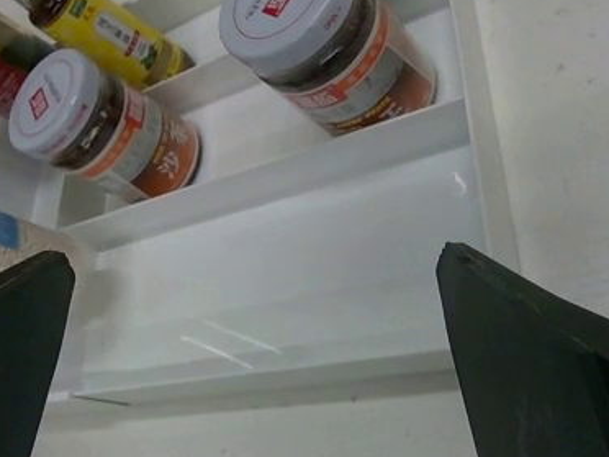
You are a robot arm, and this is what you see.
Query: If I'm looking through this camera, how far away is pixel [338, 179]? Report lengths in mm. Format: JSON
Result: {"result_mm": 325}
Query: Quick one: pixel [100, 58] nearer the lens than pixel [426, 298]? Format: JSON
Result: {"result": false}
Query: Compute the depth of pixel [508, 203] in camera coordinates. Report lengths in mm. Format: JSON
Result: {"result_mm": 275}
